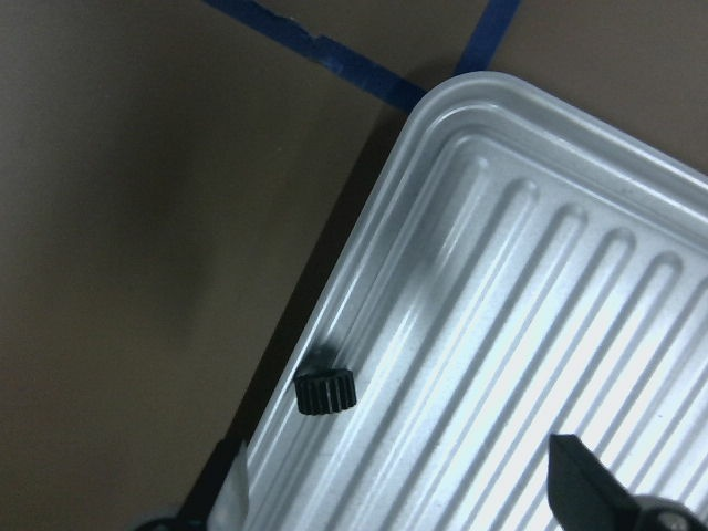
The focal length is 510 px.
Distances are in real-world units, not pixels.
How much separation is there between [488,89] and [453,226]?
1.91 inches

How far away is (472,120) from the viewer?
18.1cm

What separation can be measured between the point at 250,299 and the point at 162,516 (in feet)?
0.325

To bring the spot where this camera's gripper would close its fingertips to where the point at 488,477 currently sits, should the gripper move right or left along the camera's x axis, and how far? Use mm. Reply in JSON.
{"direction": "right", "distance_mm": 41}

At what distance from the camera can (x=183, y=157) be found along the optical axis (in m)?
0.187

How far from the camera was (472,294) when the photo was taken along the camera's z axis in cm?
19.3

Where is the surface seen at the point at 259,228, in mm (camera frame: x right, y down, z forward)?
(-36, -14, 191)

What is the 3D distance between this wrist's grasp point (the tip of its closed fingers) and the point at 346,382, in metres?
0.032

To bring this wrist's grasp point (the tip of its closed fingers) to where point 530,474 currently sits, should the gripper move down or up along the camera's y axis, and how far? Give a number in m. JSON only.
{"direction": "down", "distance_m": 0.026}

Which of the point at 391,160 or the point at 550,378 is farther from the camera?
the point at 550,378

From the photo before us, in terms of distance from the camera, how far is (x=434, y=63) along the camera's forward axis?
180mm

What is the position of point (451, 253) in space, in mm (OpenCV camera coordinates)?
(35, -4, 191)

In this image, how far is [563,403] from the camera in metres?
0.201

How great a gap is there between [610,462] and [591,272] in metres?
0.079

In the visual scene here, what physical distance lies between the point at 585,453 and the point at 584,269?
8.0 centimetres

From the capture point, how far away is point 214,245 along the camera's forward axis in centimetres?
19.2

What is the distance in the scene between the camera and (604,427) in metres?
0.202

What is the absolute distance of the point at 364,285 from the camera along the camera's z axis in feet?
0.633

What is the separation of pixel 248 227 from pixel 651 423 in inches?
6.84

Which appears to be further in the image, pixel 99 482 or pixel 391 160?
pixel 99 482

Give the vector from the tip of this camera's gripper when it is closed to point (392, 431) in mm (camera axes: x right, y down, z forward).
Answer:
(2, 8, 43)

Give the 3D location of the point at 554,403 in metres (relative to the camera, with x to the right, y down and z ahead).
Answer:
(0.077, 0.054, 0.201)

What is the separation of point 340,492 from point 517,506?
72 millimetres

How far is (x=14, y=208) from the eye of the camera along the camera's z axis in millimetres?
190

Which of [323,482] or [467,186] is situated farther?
[323,482]
